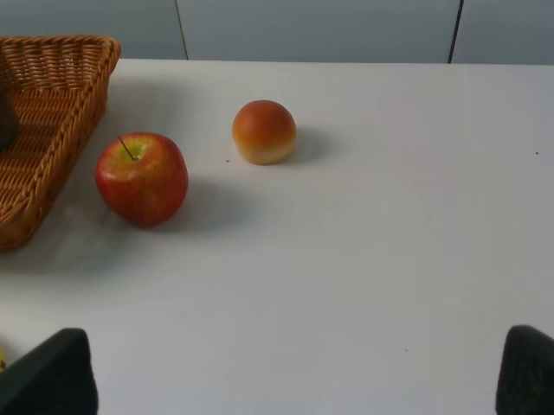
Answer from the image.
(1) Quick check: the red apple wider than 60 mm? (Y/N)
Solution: Y
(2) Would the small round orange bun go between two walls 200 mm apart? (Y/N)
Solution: Y
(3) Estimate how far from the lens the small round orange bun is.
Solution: 516 mm
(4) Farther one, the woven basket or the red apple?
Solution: The woven basket
